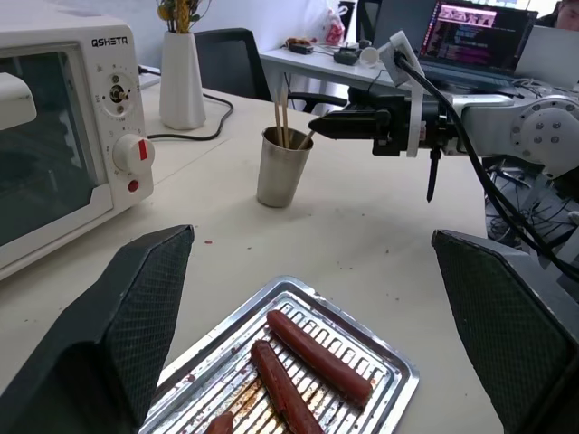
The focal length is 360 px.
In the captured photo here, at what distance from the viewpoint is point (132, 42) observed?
309 millimetres

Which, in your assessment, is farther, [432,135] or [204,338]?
[432,135]

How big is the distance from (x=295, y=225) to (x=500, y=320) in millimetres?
362

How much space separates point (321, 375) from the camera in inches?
10.24

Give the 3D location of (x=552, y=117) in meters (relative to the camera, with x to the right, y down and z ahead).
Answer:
(0.232, -0.089, 0.307)

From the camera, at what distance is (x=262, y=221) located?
432 millimetres

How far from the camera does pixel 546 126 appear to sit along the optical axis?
1.019 feet

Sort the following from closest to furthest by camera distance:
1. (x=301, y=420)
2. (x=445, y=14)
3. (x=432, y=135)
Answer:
(x=301, y=420) → (x=432, y=135) → (x=445, y=14)

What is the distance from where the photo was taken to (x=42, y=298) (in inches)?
11.66

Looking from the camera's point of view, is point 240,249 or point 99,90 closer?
point 99,90

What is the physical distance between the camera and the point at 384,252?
0.407 m

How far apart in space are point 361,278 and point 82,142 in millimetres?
288

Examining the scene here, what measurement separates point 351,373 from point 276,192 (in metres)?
0.241

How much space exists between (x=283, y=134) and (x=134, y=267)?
14.44 inches

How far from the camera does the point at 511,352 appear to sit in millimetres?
68

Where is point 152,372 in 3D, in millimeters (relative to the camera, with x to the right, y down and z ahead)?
(-28, 32, 72)

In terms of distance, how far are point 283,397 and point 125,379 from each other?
0.192 metres

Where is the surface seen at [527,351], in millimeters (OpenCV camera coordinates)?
(44, 24, 64)

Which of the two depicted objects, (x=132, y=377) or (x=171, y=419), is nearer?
(x=132, y=377)

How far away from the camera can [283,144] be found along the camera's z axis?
1.388 feet

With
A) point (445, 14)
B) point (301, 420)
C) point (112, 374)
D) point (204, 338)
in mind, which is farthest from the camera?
point (445, 14)

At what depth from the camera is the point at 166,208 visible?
0.425 metres

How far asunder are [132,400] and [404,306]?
1.036ft
